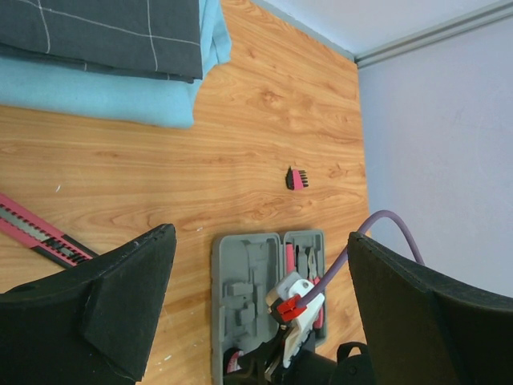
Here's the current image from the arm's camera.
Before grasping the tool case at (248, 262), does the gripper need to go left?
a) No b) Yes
b
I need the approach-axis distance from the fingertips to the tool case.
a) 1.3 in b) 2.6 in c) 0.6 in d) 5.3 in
d
